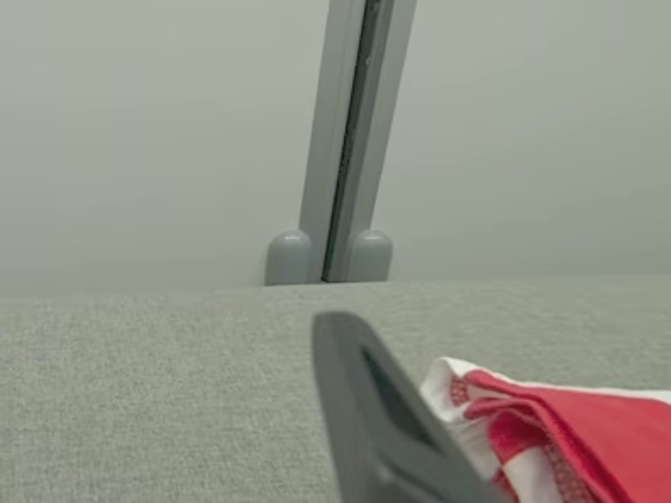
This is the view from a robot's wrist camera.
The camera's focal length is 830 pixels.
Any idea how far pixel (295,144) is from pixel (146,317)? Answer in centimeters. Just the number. 36.5
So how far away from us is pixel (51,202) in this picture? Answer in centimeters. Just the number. 66.9
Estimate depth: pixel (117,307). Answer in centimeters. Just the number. 38.2
